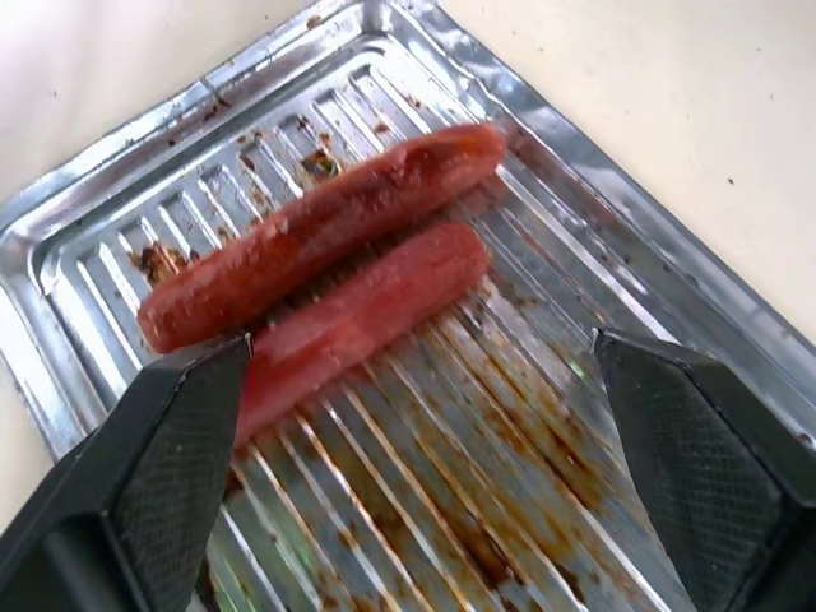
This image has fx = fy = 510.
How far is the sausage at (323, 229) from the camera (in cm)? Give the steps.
True size ≈ 9.6 cm
Edge pixels: (146, 338), (492, 127)
Apparent size = sqrt((492 - 146)^2 + (338 - 127)^2) = 405 px
Depth = focal length * true size / apparent size = 510 * 9.6 / 405 = 12.1 cm
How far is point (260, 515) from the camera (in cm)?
11.4
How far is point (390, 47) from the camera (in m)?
0.149
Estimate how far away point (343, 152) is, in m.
0.142
